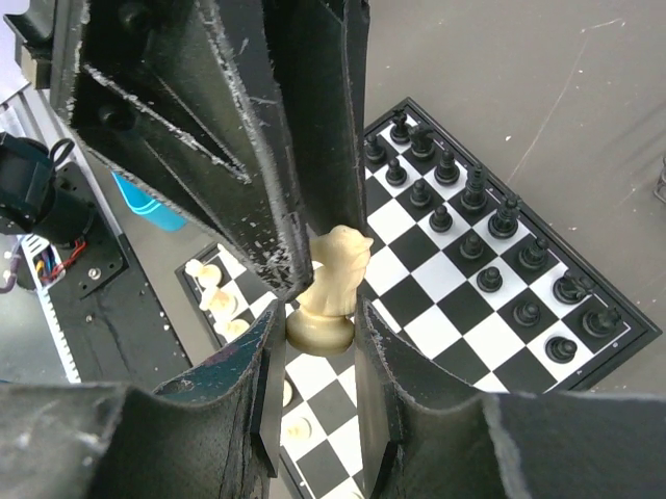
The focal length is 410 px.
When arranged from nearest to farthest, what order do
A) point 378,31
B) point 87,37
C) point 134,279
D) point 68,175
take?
point 87,37 < point 134,279 < point 378,31 < point 68,175

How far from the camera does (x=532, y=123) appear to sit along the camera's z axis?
41.5 centimetres

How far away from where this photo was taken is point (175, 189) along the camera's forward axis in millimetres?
118

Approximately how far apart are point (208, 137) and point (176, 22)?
27mm

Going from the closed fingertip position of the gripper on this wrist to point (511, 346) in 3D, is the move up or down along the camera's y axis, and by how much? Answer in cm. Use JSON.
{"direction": "down", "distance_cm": 5.7}

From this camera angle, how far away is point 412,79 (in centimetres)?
46.9

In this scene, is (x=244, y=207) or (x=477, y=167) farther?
(x=477, y=167)

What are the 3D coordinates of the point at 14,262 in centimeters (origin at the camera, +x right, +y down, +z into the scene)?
(-41.1, 1.2, 52.0)

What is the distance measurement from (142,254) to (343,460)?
32.5 centimetres

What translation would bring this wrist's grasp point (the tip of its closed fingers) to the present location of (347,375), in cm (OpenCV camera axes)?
(1.6, 8.7, 20.7)

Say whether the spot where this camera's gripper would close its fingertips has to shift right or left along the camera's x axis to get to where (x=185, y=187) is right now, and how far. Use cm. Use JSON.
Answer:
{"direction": "left", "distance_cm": 3.9}

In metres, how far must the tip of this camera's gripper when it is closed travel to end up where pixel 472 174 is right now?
0.237

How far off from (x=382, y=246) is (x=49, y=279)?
0.413m

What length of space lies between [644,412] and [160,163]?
0.399ft

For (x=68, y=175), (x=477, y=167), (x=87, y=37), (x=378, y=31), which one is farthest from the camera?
(x=68, y=175)

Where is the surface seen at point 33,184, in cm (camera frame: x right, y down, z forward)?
(-30.5, -7.0, 41.1)

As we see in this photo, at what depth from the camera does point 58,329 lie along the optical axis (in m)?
0.469

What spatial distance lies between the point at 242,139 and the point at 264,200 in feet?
0.051

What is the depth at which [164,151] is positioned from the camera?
11.6cm

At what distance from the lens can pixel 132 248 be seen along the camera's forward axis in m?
0.489

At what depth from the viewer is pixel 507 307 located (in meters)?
0.343

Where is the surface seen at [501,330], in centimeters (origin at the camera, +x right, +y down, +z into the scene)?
(14.0, 6.4, 33.8)

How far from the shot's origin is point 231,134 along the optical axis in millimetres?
100

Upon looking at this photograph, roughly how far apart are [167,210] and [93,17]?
0.379 m

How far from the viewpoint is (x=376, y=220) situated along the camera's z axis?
0.398m

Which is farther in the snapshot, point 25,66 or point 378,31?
point 378,31

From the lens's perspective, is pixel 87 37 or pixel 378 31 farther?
pixel 378 31
